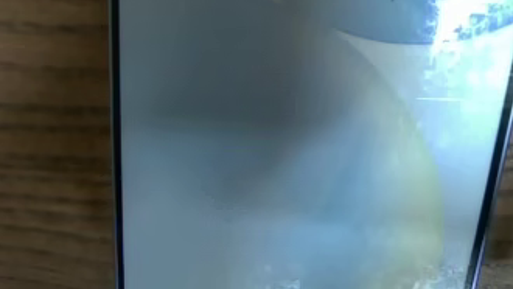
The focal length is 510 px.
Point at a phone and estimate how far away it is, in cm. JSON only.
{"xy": [324, 14], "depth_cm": 8.9}
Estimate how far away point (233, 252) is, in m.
0.10
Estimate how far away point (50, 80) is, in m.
0.10
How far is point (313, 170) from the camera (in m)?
0.10
